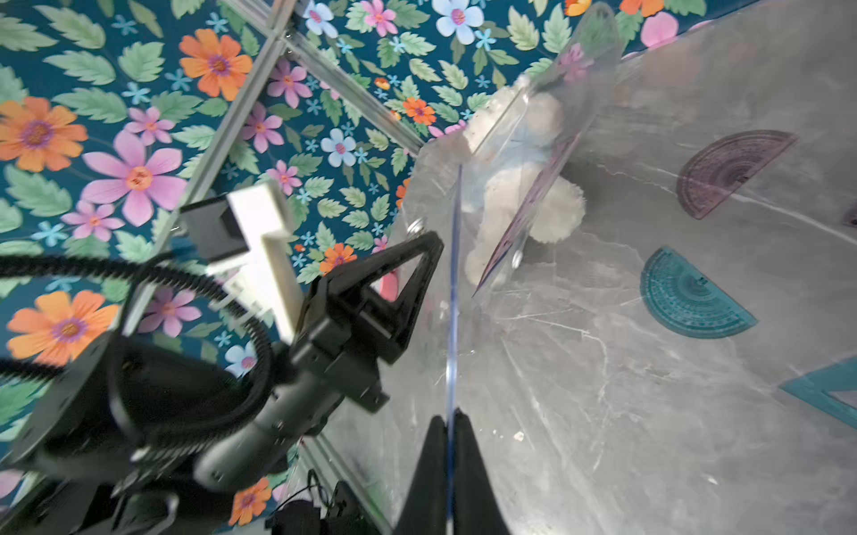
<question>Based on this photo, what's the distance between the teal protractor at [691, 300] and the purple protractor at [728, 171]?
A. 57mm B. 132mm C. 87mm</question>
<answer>B</answer>
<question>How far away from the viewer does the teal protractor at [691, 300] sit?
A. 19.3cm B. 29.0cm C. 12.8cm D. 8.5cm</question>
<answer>B</answer>
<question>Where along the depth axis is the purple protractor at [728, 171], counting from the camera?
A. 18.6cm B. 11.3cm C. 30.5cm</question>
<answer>C</answer>
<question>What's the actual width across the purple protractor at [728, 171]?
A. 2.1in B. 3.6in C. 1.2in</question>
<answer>A</answer>
